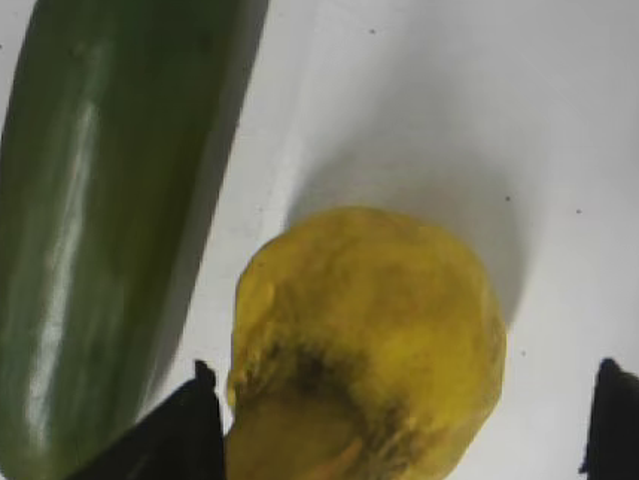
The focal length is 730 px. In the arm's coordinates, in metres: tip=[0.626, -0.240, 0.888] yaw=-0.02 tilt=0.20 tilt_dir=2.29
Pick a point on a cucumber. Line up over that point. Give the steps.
Cucumber: pixel (130, 43)
Going straight down, the gripper lands at: (426, 337)
Offset right in the picture ~ -0.068 m
Offset up in the picture ~ 0.061 m
Picture right, in the arm's axes = (cos(yaw), sin(yaw)) = (cos(-0.02), sin(-0.02)) = (1.000, -0.020)
Picture up, in the arm's axes = (-sin(yaw), cos(yaw)) = (0.020, 1.000)
Move = offset right * picture right + offset up * picture up = -0.068 * (1.000, -0.020) + 0.061 * (0.020, 1.000) = (-0.067, 0.062) m
Goal = tip + move = (0.626, -0.240) + (-0.067, 0.062) = (0.559, -0.178) m
Length of the move = sqrt((-0.067)**2 + 0.062**2) = 0.091 m
Already lined up (within 0.02 m)? 0.091 >= 0.02, so no
